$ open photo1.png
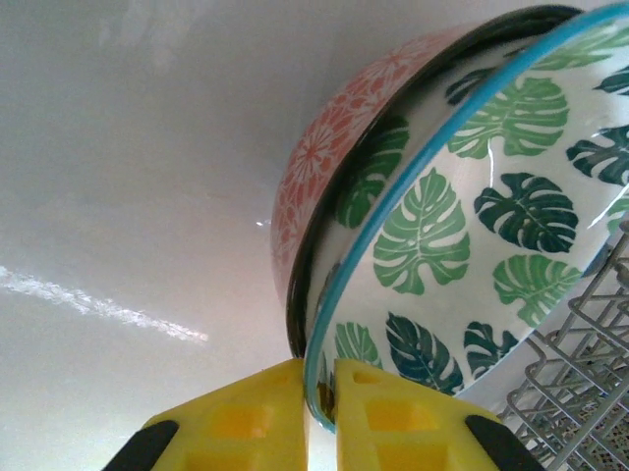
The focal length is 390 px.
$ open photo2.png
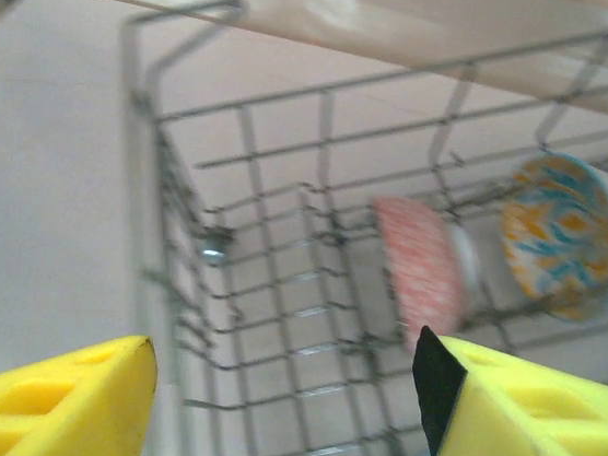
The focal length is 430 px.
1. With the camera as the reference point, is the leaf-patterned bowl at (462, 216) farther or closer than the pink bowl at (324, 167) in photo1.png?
Farther
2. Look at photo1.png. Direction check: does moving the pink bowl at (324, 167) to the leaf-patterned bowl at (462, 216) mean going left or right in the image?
Right
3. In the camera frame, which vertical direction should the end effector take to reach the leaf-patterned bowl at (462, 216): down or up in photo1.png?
Up
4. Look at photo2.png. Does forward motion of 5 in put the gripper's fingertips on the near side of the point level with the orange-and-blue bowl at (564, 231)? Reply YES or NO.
YES
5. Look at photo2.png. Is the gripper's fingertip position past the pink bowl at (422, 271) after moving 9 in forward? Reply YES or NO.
YES
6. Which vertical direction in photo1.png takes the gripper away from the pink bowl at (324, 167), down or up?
Down
